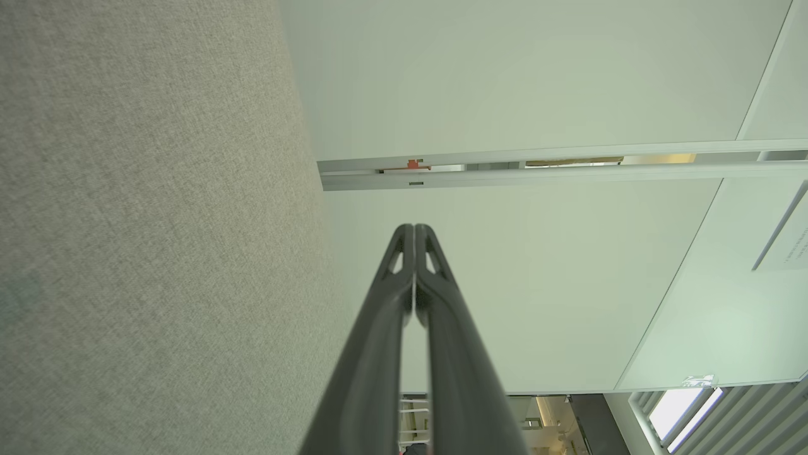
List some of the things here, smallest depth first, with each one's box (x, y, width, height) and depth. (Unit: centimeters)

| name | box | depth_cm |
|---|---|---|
| white cabinet | [281, 0, 509, 161] | 65.0 |
| white cabinet | [324, 179, 394, 215] | 85.7 |

